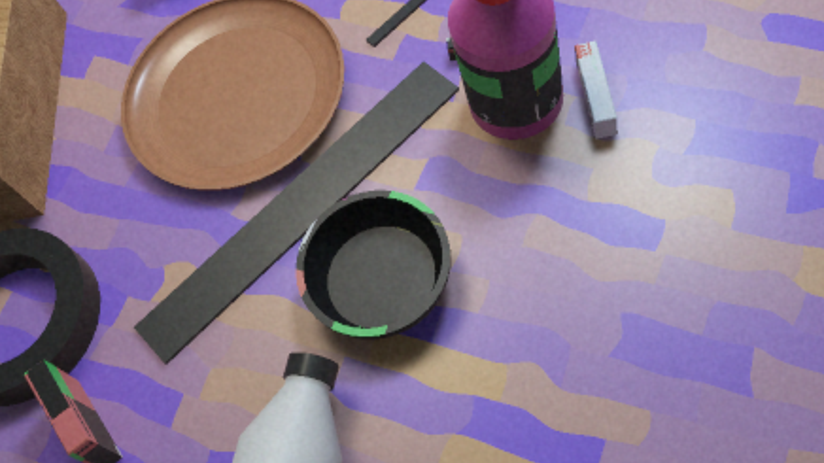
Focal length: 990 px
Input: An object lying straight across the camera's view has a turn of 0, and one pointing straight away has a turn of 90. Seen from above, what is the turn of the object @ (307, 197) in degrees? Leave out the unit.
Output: 44
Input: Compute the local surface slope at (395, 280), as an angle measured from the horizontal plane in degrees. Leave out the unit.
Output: 0
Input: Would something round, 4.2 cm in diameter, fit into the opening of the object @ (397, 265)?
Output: yes
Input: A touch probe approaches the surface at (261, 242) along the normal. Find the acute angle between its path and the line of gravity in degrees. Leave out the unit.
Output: 0
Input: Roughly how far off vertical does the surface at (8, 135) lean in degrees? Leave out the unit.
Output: 0
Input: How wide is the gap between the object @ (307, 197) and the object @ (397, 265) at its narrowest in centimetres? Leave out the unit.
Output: 1.9
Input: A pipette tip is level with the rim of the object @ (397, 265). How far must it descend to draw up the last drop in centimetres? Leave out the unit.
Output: 2.5
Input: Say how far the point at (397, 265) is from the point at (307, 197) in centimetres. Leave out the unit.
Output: 8.2
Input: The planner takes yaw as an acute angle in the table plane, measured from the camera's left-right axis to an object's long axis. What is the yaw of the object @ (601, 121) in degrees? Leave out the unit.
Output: 83
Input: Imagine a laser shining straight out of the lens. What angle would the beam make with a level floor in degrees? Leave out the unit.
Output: 62
